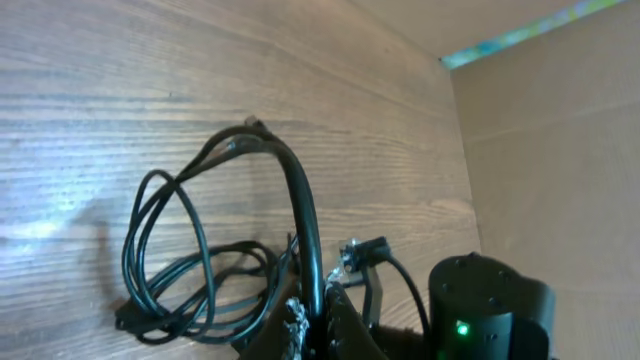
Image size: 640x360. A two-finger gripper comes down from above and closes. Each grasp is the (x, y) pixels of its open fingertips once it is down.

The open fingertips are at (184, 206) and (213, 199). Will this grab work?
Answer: No

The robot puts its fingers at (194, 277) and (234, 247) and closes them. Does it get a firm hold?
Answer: No

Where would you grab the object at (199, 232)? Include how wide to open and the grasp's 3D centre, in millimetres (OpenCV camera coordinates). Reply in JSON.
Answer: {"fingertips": [[169, 237], [217, 216]], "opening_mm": 52, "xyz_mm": [-120, 44, 308]}

